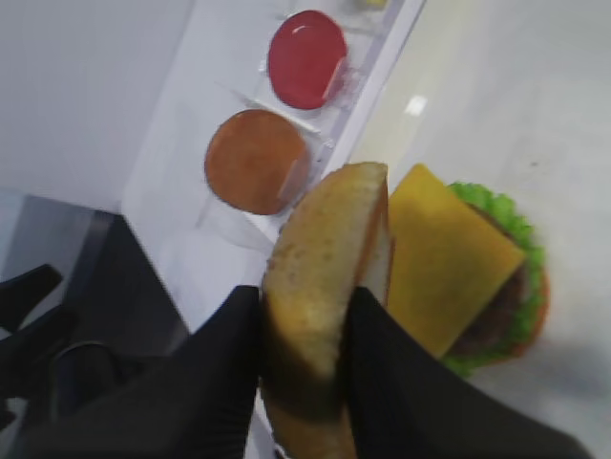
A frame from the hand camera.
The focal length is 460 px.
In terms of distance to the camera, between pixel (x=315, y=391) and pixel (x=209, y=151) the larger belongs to pixel (x=209, y=151).
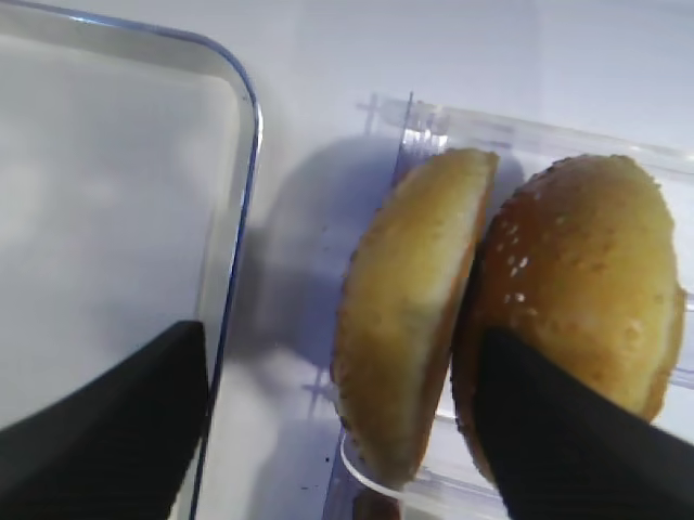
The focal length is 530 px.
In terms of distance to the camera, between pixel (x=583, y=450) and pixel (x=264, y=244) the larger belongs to pixel (x=264, y=244).
